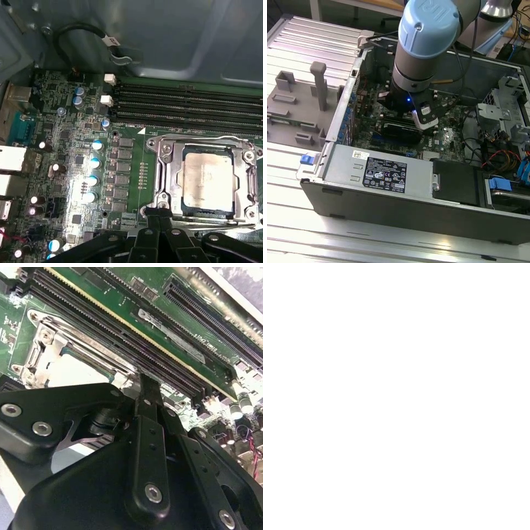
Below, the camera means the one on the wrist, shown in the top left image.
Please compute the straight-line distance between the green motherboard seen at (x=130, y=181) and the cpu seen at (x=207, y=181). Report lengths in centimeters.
roughly 6.2 centimeters
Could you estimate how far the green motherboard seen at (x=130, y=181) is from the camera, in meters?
roughly 0.179 meters
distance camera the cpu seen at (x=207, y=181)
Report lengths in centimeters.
roughly 17.3 centimeters
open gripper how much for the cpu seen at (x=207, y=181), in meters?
roughly 0.042 meters
